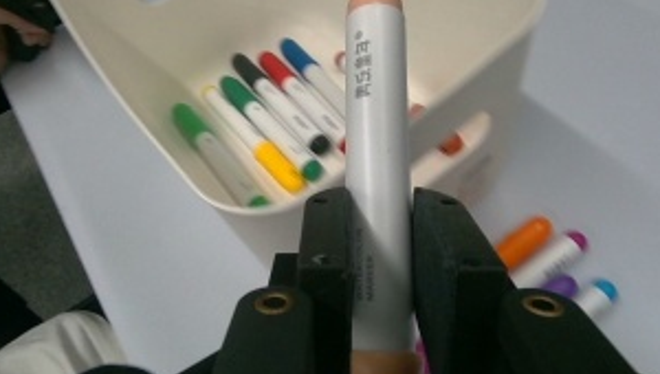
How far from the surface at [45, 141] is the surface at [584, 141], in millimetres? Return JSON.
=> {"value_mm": 442}
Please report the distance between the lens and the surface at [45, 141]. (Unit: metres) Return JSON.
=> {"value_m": 0.426}
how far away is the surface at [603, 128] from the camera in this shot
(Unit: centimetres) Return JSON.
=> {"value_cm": 33.4}
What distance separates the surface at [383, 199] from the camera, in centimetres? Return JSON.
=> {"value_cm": 9.5}
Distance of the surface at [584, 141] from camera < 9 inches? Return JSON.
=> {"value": false}
